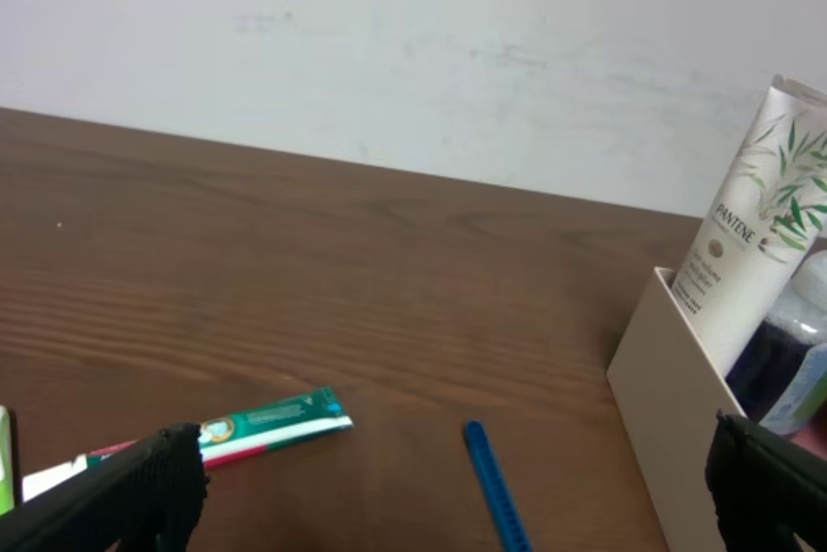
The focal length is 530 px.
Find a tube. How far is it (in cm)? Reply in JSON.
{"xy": [813, 138], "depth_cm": 23.5}
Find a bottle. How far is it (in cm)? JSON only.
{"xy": [813, 337], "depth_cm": 27.9}
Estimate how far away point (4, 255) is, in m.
0.366
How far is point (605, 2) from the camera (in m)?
0.515
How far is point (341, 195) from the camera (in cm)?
53.2
